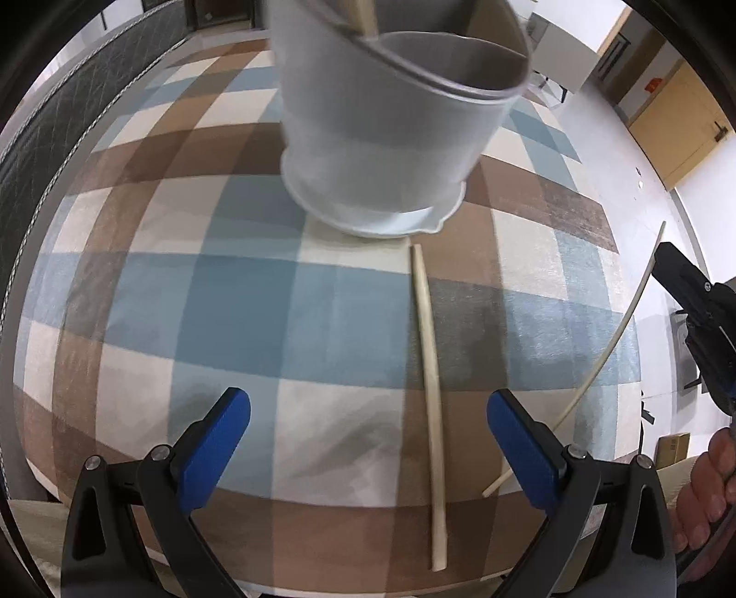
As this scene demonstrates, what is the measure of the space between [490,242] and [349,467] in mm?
161

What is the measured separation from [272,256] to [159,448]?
0.377ft

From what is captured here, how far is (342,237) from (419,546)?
18.2 cm

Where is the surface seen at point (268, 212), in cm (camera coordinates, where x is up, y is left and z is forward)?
(6.1, 6.0, 15.8)

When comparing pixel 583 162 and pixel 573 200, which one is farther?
pixel 583 162

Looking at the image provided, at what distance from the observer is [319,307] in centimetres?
14.6

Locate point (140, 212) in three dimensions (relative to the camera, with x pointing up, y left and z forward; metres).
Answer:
(0.073, 0.164, 0.147)

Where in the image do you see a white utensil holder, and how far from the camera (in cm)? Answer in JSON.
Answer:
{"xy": [381, 134], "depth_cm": 8.4}

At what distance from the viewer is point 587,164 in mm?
240

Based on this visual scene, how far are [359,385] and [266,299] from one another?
0.215 ft

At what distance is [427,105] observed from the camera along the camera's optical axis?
6.9 cm

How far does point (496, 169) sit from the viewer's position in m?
0.197

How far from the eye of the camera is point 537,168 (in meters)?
0.210

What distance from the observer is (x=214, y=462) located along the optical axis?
7.5cm

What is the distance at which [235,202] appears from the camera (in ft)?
0.516

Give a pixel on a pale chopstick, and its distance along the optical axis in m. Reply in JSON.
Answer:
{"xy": [430, 376], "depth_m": 0.140}

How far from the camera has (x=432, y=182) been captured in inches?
4.49

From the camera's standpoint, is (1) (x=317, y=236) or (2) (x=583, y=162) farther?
(2) (x=583, y=162)

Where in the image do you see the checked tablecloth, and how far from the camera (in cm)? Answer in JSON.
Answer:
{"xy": [183, 294], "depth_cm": 13.7}

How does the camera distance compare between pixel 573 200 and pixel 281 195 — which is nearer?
pixel 281 195
